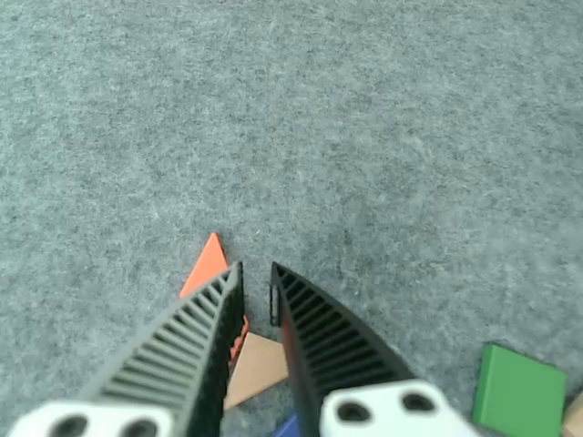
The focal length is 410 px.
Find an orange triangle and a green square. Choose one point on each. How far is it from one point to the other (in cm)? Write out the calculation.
Orange triangle: pixel (209, 263), depth ~ 19.0 cm
Green square: pixel (518, 395), depth ~ 18.4 cm
Offset in the image plane ~ 15.1 cm
Depth offset = 19.0 - 18.4 = 0.6 cm
Straight-line distance = sqrt(offset in the image plane**2 + depth offset**2) = sqrt(15.1**2 + 0.6**2) = 15.1 cm
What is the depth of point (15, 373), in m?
0.174
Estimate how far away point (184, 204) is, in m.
0.212
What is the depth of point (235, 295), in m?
0.120
